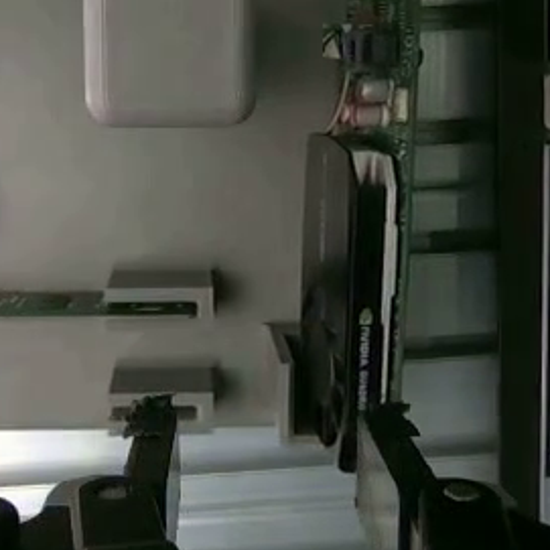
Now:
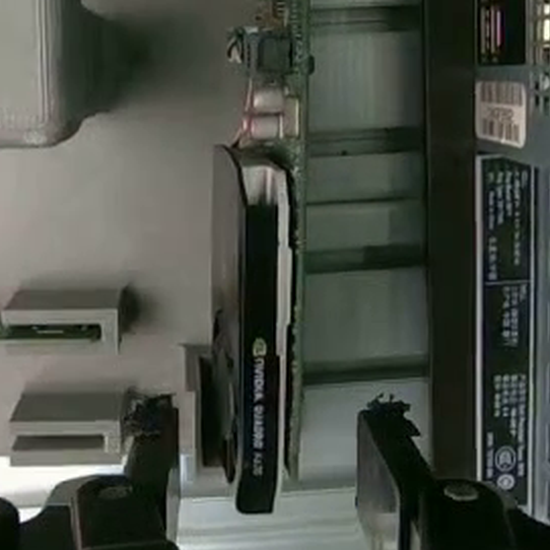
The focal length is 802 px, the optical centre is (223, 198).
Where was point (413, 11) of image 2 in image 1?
[482, 10]
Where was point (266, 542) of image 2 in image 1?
[338, 512]
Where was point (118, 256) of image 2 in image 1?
[204, 241]
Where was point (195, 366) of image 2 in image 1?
[282, 342]
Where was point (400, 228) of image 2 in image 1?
[468, 213]
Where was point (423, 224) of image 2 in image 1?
[492, 209]
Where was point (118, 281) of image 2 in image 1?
[205, 264]
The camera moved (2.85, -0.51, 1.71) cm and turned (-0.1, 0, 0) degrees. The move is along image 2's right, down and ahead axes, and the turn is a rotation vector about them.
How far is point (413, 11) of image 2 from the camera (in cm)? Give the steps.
Same point in image 1: (482, 10)
Lens distortion: small
With the camera's turn undone = (482, 10) rotated by (0.1, 0, 0) degrees = (482, 9)
Shift in x = 482 − 413 = 69 px
Pixels from centre = 482 − 223 = 259 px
Depth = (focal length × move right − pixels from centre × move ahead) ÷ shift = (802 × 2.85 − 259 × 1.71) ÷ 69 = (2285.7 − 442.89) ÷ 69 = 1842.81 ÷ 69 = 26.7 cm
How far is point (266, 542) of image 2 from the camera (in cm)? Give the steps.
Same point in image 1: (338, 512)
Lens distortion: small
With the camera's turn undone = (338, 512) rotated by (0.1, 0, 0) degrees = (338, 510)
Shift in x = 338 − 266 = 72 px
Pixels from centre = 338 − 223 = 115 px
Depth = (focal length × move right − pixels from centre × move ahead) ÷ shift = (802 × 2.85 − 115 × 1.71) ÷ 72 = (2285.7 − 196.65) ÷ 72 = 2089.05 ÷ 72 = 29.0 cm
